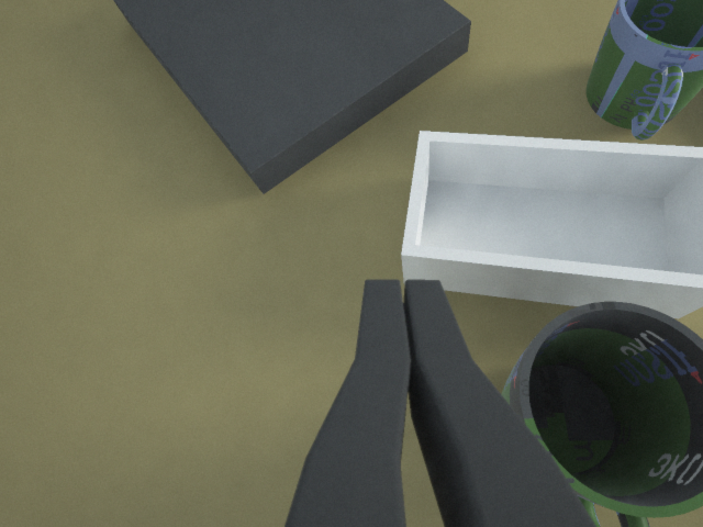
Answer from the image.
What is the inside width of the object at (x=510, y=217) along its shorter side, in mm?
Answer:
73
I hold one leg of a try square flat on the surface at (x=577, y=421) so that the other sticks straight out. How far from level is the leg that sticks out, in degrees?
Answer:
90
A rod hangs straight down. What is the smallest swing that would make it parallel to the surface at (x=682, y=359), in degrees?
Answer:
2
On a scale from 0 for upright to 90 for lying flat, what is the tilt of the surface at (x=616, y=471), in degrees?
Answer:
5
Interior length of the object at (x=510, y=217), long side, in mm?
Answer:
155
